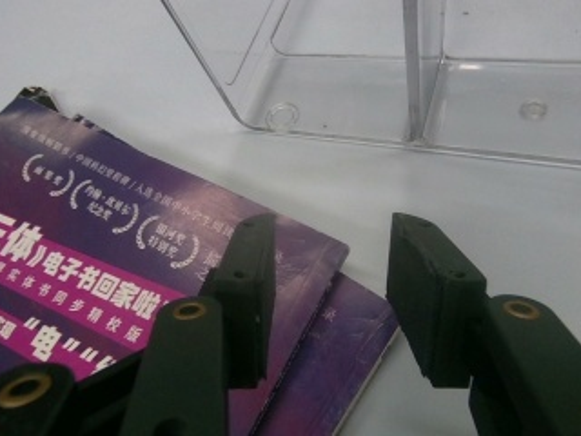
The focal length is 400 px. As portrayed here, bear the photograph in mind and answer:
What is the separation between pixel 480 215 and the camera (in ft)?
0.454

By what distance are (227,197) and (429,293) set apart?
9.8cm

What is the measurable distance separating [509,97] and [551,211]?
50 millimetres

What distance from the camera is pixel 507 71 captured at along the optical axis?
159mm

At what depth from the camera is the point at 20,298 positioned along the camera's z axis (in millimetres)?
160

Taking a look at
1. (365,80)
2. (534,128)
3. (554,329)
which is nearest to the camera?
(554,329)

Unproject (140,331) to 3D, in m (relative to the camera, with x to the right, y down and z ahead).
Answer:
(-0.052, 0.040, 0.138)

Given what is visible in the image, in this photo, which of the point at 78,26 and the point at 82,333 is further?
the point at 78,26

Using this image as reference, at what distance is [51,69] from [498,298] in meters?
0.292

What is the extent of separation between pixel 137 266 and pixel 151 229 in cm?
1.5

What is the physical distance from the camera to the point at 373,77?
178 millimetres

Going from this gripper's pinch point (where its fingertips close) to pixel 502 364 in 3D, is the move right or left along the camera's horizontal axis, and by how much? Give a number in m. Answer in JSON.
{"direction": "right", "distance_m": 0.021}

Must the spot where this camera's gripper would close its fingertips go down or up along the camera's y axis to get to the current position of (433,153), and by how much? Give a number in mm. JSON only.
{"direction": "up", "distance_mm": 32}

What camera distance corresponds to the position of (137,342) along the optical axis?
0.137 m

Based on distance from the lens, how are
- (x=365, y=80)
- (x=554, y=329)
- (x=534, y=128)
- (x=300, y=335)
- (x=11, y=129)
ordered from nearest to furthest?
(x=554, y=329)
(x=300, y=335)
(x=534, y=128)
(x=365, y=80)
(x=11, y=129)

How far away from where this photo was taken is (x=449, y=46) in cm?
17.3

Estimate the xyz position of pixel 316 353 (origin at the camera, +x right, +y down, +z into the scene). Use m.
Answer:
(0.008, 0.043, 0.125)

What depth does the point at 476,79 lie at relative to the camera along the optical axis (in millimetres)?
161

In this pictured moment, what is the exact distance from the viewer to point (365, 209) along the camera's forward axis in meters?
0.152

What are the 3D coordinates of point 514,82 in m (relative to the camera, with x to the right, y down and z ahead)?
(0.090, -0.054, 0.155)

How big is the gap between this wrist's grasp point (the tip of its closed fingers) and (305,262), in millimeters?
23

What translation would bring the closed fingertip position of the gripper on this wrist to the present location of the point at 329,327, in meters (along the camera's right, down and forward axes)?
(0.002, 0.029, 0.016)

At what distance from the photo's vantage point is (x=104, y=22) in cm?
26.7

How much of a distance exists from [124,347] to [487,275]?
4.96 inches

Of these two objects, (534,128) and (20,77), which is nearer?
(534,128)

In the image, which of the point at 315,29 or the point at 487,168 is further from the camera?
the point at 315,29

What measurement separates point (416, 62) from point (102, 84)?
0.638 ft
